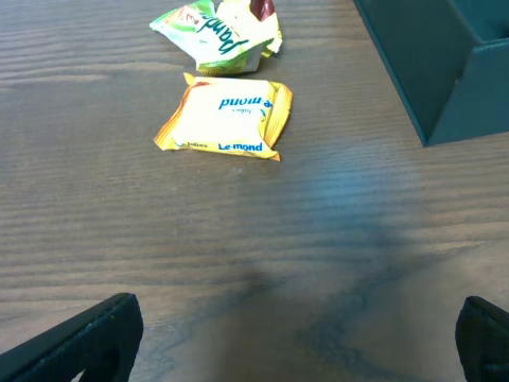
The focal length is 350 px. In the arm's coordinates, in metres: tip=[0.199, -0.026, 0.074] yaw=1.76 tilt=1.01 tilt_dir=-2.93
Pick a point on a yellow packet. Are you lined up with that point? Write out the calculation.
Yellow packet: at (228, 118)
Spot straight below the gripper: (299, 351)
Gap right in the image: about -0.044 m
Gap up in the image: about 0.131 m
Image right, in the arm's axes = (cos(yaw), sin(yaw)) = (cos(1.76), sin(1.76)) = (-0.188, 0.982)
Image up, in the arm's axes = (-sin(yaw), cos(yaw)) = (-0.982, -0.188)
Move = gap right * image right + gap up * image up = -0.044 * (-0.188, 0.982) + 0.131 * (-0.982, -0.188) = (-0.120, -0.068) m
Goal = tip + move = (0.199, -0.026) + (-0.120, -0.068) = (0.079, -0.094) m
Length of the move = sqrt((-0.120)^2 + (-0.068)^2) = 0.138 m
Lined up (within 0.02 m)? 0.138 >= 0.02, so no
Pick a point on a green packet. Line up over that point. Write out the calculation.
Green packet: at (224, 44)
Spot straight below the gripper: (299, 351)
Gap right in the image: about -0.052 m
Gap up in the image: about 0.188 m
Image right, in the arm's axes = (cos(yaw), sin(yaw)) = (cos(1.76), sin(1.76)) = (-0.188, 0.982)
Image up, in the arm's axes = (-sin(yaw), cos(yaw)) = (-0.982, -0.188)
Move = gap right * image right + gap up * image up = -0.052 * (-0.188, 0.982) + 0.188 * (-0.982, -0.188) = (-0.175, -0.086) m
Goal = tip + move = (0.199, -0.026) + (-0.175, -0.086) = (0.024, -0.112) m
Length of the move = sqrt((-0.175)^2 + (-0.086)^2) = 0.195 m
Already lined up (within 0.02 m)? 0.195 >= 0.02, so no
